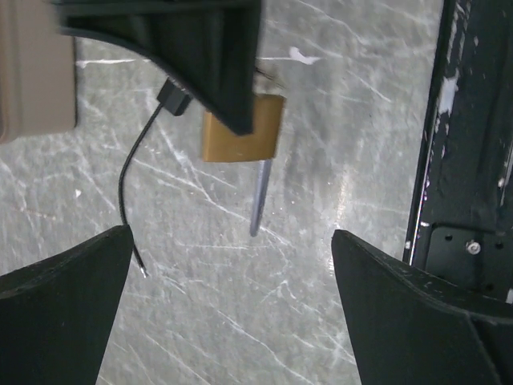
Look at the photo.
Question: Would the thin silver key at (264,164) need a longer hook than the black plug at (175,99) to pull it in to the camera?
A) no B) yes
Answer: A)

Question: Suppose the picture is rotated 180 degrees. Which side of the gripper would the black plug at (175,99) then be on, right or left?
A) right B) left
Answer: A)

Question: Suppose the black plug at (175,99) gets flicked horizontally so it crosses the whole picture before leaving. Does it go right or left?
A) left B) right
Answer: B)

Question: Does the black plug at (175,99) fail to be nearer the camera than the thin silver key at (264,164)?
A) yes B) no
Answer: A)

